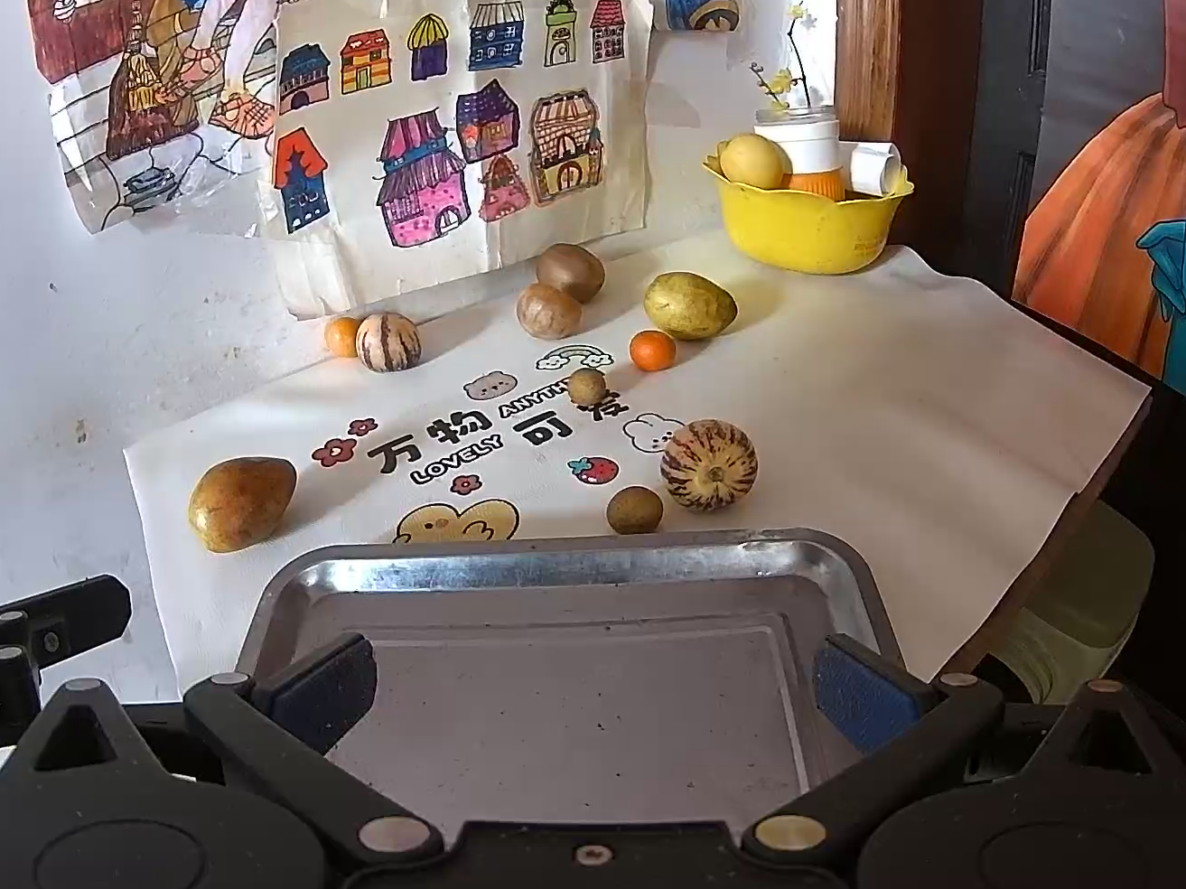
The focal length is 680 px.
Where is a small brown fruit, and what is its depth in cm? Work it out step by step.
Pixel: (548, 313)
Edge pixels: (518, 304), (580, 323)
Span in the image = sqrt((580 - 518)**2 + (323 - 304)**2) = 65 px
True span ~ 5.2 cm
Depth = focal length * true span / span in the image = 680 * 5.2 / 65 = 54.4 cm
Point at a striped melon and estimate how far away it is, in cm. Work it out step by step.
Pixel: (709, 460)
Edge pixels: (665, 482), (753, 447)
Span in the image = sqrt((753 - 665)**2 + (482 - 447)**2) = 95 px
True span ~ 5.1 cm
Depth = focal length * true span / span in the image = 680 * 5.1 / 95 = 36.5 cm
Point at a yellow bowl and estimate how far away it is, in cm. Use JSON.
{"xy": [779, 228], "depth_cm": 58.2}
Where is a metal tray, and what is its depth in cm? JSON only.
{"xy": [558, 680], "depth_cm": 29.8}
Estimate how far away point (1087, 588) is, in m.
0.625
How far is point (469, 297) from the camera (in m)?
0.595
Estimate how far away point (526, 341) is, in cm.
55.1
